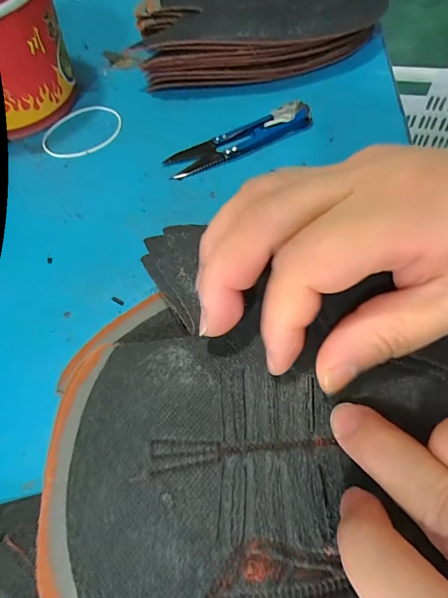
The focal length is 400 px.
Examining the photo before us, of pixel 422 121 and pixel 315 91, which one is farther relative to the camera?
pixel 422 121

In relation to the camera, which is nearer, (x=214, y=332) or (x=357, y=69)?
(x=214, y=332)

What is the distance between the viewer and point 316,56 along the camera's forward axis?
0.974 feet

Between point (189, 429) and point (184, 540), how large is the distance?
0.034 metres

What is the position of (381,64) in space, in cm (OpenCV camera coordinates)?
(12.4, -18.4, 31.0)

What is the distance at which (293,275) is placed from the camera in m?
0.124

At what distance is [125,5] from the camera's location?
37.7 centimetres

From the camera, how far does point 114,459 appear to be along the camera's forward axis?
0.138 metres

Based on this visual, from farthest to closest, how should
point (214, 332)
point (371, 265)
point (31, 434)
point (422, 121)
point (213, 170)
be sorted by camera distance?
1. point (422, 121)
2. point (213, 170)
3. point (31, 434)
4. point (214, 332)
5. point (371, 265)

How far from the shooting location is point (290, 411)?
143 mm

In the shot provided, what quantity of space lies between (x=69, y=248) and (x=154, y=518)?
0.165 meters

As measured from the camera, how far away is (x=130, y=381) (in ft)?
0.498

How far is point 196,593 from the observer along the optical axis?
0.381 ft

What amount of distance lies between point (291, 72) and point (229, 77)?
48 millimetres

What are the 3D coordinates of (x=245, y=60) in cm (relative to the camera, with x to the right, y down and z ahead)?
(1.5, -17.0, 28.2)

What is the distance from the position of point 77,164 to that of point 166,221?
0.280 ft

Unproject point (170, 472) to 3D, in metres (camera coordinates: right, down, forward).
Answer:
(-0.018, 0.059, 0.134)

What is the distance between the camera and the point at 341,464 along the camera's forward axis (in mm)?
133

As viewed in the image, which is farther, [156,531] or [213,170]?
[213,170]

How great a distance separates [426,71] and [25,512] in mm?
1147

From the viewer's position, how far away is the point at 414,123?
1084 millimetres

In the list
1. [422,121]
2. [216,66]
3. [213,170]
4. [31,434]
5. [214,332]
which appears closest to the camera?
[214,332]
